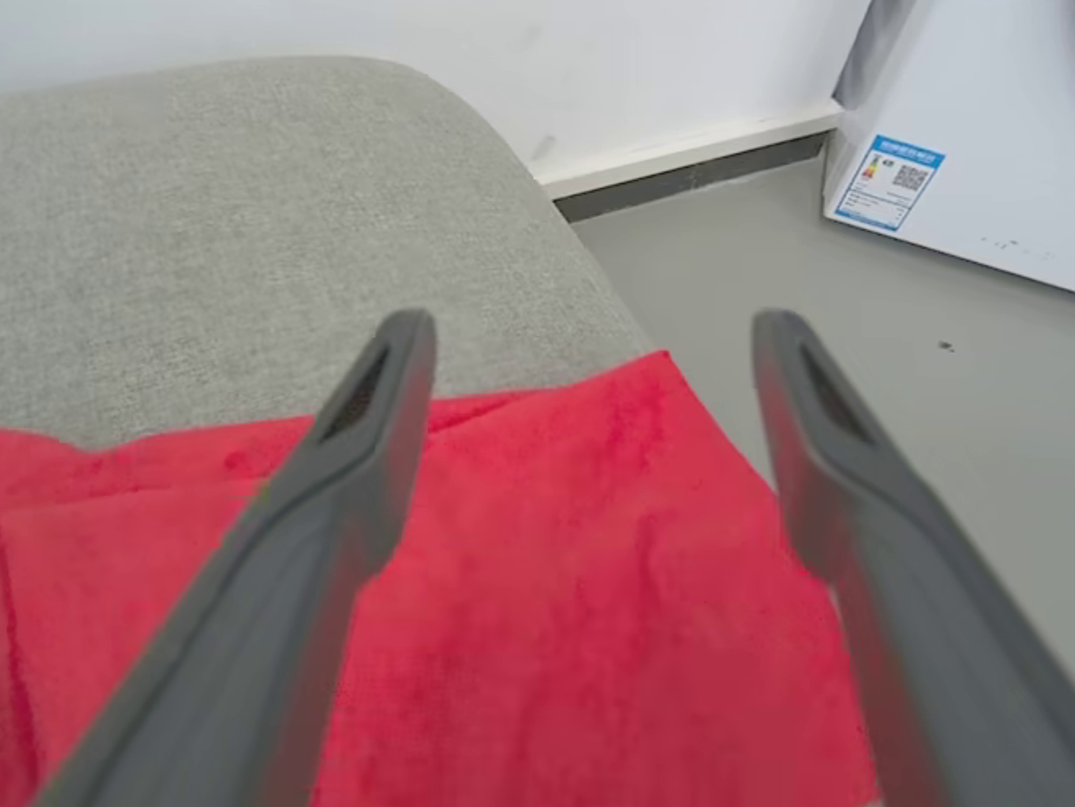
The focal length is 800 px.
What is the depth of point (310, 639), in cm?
6.7
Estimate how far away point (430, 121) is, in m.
0.385
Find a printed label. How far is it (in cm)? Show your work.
Position in the image: (889, 180)
Edge pixels: (865, 223), (912, 145)
Apparent size = √((912 - 865)² + (223 - 145)²) = 91 px
Actual size ≈ 9.6 cm
Depth = focal length × actual size / apparent size = 800 × 9.6 / 91 = 84.4 cm
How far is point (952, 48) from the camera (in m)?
0.727
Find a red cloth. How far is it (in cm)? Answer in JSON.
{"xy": [596, 728], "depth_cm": 19.3}
